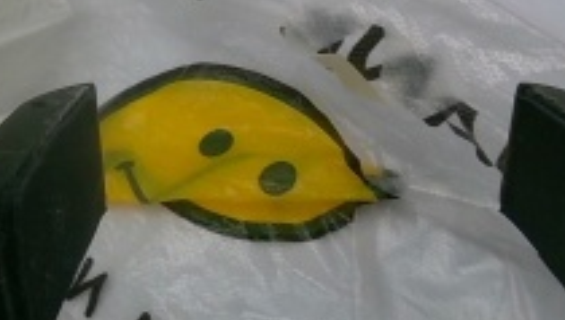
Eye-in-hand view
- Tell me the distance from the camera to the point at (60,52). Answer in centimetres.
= 21.9
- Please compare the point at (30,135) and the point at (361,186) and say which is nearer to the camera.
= point at (30,135)
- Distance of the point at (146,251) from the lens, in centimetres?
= 18.8
